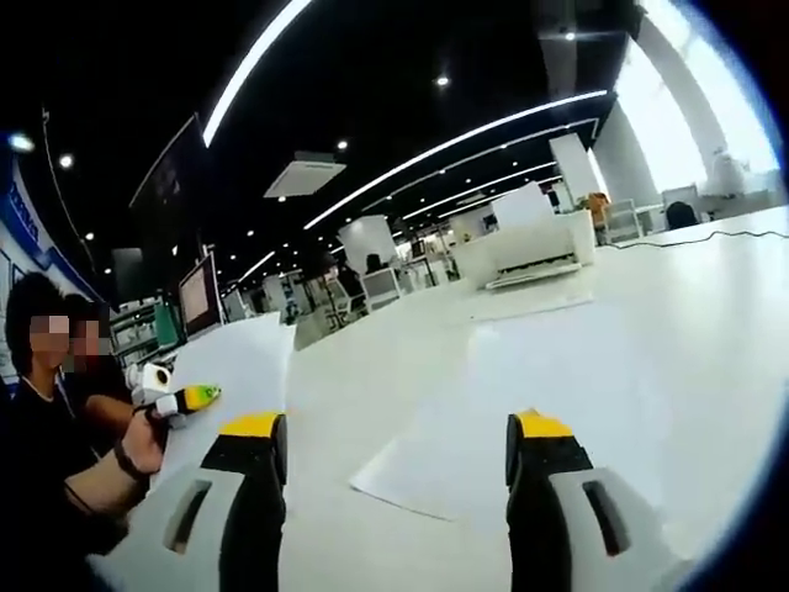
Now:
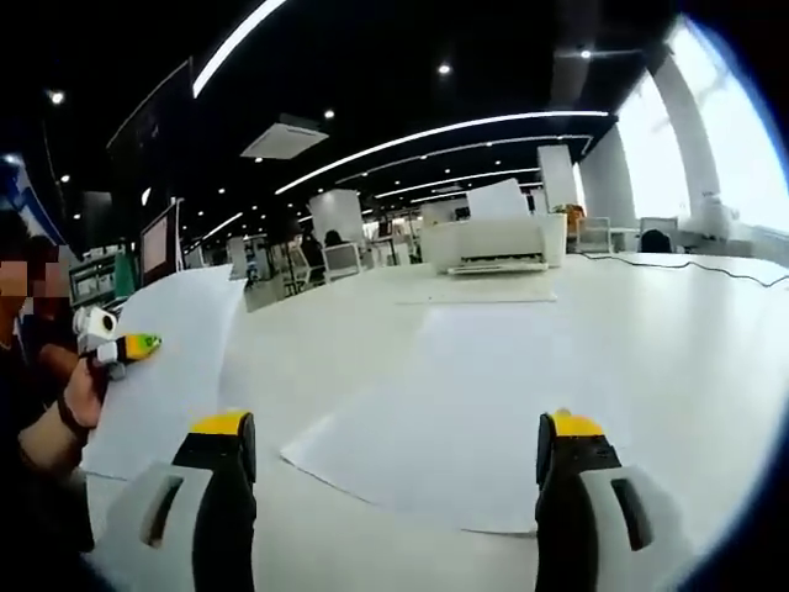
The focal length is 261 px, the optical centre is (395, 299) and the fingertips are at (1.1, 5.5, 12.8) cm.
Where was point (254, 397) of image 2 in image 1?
[319, 433]
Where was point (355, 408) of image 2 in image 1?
[416, 433]
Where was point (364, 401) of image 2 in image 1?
[423, 425]
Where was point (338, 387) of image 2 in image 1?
[398, 415]
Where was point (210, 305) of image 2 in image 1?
[264, 352]
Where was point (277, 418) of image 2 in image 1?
[345, 450]
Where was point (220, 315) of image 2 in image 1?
[275, 360]
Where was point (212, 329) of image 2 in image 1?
[270, 375]
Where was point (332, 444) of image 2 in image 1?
[398, 469]
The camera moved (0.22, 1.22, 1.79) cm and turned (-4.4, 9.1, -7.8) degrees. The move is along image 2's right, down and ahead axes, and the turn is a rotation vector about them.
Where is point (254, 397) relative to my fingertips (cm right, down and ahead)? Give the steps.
Same point in image 1: (319, 433)
Lens distortion: too large to triangulate
Estimated depth ~ 22.9 cm
Right of the camera ~ -14.7 cm
Down from the camera ~ 10.2 cm
From the fingertips = (right, down, depth) - fingertips = (-14.7, 10.2, 22.9) - (1.1, 5.5, 12.8) = (-15.8, 4.7, 10.1) cm
Between the fingers? no
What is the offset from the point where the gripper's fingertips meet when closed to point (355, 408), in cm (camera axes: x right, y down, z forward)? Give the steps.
Same point in image 1: (416, 433)
Lens distortion: small
Corrected for the turn = (416, 433) rotated by (4.4, -9.1, 7.8) degrees = (358, 408)
Shift in x = 358 - 355 = 3 px, too small to triangulate
Estimated depth ~ 20.1 cm
Right of the camera ~ -3.3 cm
Down from the camera ~ 9.1 cm
From the fingertips = (right, down, depth) - fingertips = (-3.3, 9.1, 20.1) - (1.1, 5.5, 12.8) = (-4.4, 3.6, 7.3) cm
Between the fingers? no
